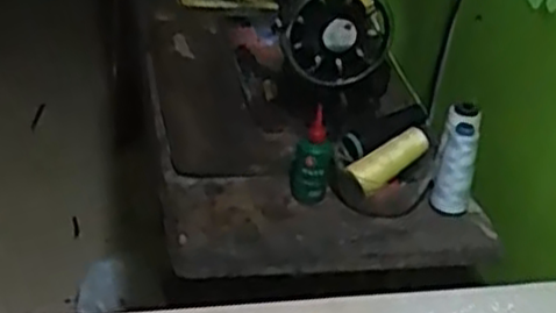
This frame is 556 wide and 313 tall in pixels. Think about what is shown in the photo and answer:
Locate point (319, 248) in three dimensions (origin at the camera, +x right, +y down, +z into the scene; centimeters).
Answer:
(4.8, 10.6, 100.4)

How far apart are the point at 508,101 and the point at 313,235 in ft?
1.119

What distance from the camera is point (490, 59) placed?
119.0 cm

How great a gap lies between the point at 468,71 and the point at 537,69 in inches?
5.69

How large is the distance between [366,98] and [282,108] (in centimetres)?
11.8

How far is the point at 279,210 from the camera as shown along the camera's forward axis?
3.477ft

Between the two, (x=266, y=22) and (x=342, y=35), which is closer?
(x=342, y=35)

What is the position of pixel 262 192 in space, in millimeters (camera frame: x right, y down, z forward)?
(-19, 44, 1073)

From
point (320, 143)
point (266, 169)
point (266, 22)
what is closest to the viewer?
point (320, 143)

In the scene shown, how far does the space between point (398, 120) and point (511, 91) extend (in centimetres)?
17.0

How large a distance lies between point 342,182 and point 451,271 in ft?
0.556

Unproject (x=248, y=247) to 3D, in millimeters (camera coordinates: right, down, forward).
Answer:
(-35, 109, 1055)

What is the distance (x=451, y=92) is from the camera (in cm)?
125.5

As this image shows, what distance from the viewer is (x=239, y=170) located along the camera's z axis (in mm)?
1128

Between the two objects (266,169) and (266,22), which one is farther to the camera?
(266,22)

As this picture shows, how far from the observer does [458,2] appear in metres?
1.237

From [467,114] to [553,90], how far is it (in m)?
0.108

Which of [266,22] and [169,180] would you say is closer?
[169,180]

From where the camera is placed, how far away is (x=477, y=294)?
92.6cm

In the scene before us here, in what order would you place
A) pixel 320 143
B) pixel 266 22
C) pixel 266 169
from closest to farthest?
1. pixel 320 143
2. pixel 266 169
3. pixel 266 22

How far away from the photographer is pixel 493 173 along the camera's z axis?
3.752 ft

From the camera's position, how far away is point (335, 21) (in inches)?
43.44

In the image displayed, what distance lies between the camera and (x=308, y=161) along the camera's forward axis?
1034 millimetres
